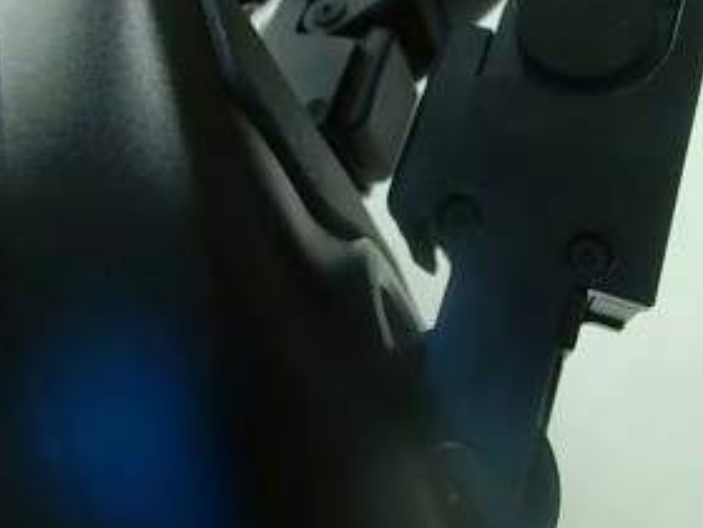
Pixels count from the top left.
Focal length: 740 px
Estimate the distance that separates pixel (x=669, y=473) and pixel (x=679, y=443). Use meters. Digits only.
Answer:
0.010
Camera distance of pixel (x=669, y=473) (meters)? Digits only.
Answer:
0.261
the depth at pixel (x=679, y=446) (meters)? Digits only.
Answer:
0.262
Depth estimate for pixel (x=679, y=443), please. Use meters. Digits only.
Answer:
0.263
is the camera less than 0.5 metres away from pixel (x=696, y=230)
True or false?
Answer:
True
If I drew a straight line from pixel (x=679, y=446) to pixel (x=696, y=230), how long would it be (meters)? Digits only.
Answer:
0.088
